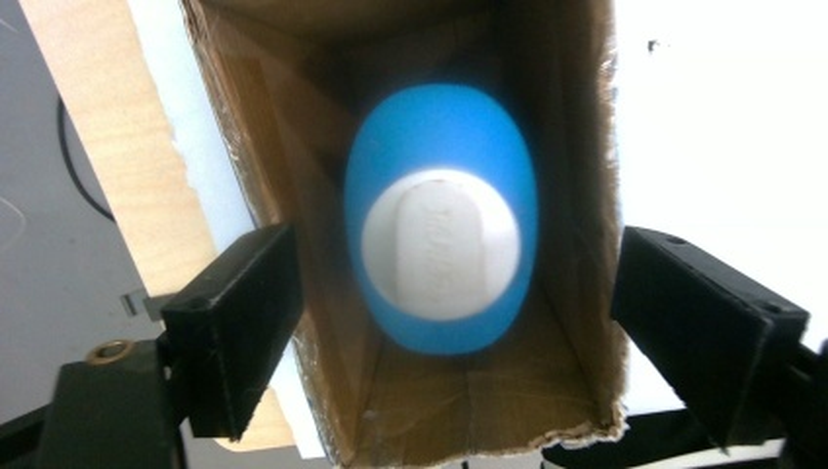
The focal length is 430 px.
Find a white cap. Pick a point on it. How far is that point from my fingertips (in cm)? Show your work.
Where the fingertips would meet: pixel (450, 262), depth: about 11.4 cm
White cap: pixel (440, 237), depth: about 9.2 cm
Forward = object depth - fingertip depth = 9.2 - 11.4 = -2.2 cm
Right of the fingertips: about -0.4 cm
Down from the fingertips: about -0.7 cm
Total distance = sqrt(forward^2 + right^2 + down^2) = sqrt((-2.2)^2 + (-0.4)^2 + (-0.7)^2) = 2.3 cm
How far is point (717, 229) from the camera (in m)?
0.274
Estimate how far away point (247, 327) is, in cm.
7.8
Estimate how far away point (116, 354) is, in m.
0.064
